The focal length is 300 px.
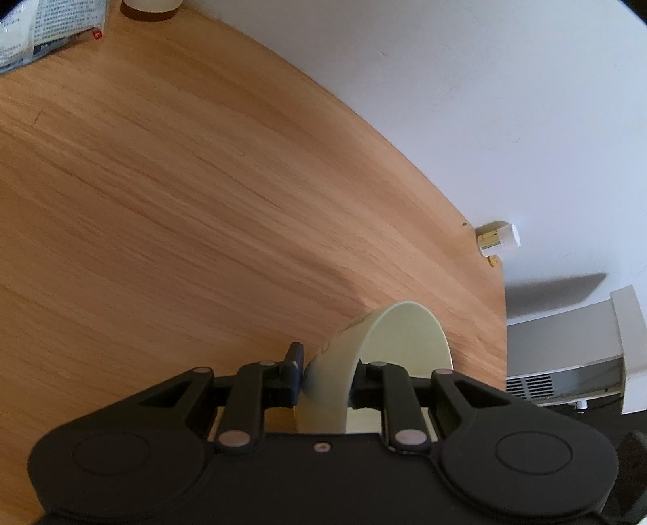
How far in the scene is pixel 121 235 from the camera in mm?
189

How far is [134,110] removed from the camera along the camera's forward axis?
0.22 meters

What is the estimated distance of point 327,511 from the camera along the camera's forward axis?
0.123 feet

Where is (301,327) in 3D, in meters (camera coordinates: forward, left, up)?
(0.255, 0.009, -0.056)

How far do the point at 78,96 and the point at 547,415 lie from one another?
33.9cm

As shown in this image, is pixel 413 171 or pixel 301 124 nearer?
pixel 301 124

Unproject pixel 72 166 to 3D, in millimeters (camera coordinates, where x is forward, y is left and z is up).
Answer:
(173, 179, 69)

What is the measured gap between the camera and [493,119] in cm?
33.5

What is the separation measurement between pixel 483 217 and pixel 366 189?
268 mm

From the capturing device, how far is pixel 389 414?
0.07 metres

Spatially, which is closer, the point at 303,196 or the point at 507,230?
the point at 303,196

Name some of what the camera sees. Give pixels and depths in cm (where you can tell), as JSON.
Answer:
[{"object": "white appliance", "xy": [574, 351], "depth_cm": 44.7}, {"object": "worktop", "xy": [182, 181], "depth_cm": 22.9}, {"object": "bowl", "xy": [400, 343]}, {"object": "bottle", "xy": [499, 238], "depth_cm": 47.8}]

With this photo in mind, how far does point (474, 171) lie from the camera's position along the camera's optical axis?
417 mm

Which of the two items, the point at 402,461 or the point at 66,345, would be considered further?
the point at 66,345

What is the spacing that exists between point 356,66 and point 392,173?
0.15m

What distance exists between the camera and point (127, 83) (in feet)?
0.71

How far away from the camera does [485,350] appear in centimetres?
42.9

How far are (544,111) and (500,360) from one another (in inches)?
15.96
